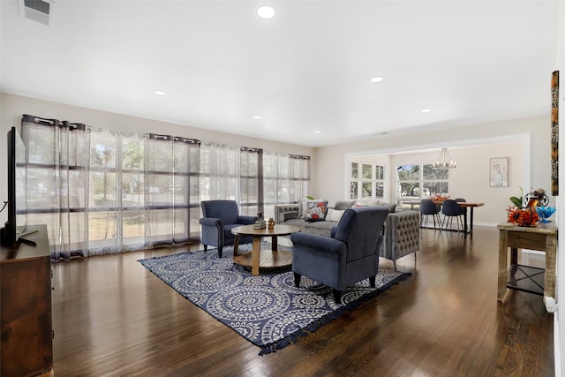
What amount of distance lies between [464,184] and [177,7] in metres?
9.46

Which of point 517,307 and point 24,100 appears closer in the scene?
point 517,307

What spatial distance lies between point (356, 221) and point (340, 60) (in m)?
1.63

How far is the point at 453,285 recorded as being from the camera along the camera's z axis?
3193mm

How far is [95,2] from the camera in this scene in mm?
1895

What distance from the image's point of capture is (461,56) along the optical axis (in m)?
2.61

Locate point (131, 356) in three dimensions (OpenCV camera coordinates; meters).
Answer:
(-1.06, 1.18, 1.87)

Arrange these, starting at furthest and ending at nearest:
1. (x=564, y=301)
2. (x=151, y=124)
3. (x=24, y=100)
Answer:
(x=151, y=124) → (x=24, y=100) → (x=564, y=301)

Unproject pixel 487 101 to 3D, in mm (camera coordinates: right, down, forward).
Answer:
(3042, -1282, 3949)

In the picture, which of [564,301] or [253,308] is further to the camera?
[253,308]

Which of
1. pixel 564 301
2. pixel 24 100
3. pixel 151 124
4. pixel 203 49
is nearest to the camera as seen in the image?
pixel 564 301

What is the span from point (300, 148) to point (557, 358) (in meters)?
6.78

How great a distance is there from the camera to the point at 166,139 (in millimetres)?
5180

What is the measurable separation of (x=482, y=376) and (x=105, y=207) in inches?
205

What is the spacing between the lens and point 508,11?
6.45ft

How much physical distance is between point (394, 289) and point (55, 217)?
489cm

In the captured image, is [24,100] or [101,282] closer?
[101,282]

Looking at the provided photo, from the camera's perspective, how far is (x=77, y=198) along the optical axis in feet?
14.0

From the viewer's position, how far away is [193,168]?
553 cm

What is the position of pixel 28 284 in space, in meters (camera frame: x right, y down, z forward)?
(-1.33, 0.50, 1.40)

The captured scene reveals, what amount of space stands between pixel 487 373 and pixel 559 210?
4.32 feet

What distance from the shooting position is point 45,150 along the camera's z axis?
157 inches

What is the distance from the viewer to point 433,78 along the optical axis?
3.10 m
